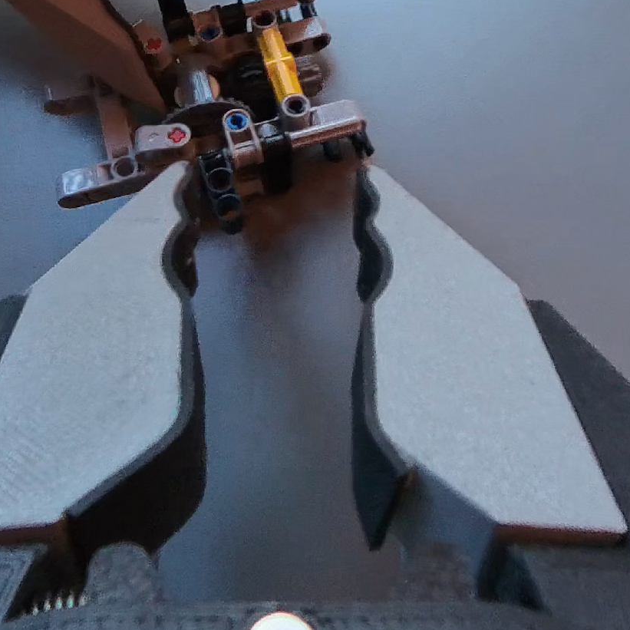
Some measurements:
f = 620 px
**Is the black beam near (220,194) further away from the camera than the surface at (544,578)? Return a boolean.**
true

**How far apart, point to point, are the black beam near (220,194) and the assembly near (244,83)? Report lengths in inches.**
~1.4 inches

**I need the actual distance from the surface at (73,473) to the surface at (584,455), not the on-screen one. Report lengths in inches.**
~2.3 inches

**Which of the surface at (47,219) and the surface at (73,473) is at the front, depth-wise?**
the surface at (73,473)

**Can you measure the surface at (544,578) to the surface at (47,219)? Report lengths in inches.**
~6.7 inches

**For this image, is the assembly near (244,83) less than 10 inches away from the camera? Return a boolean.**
true

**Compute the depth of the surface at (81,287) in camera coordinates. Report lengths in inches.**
~3.7 inches

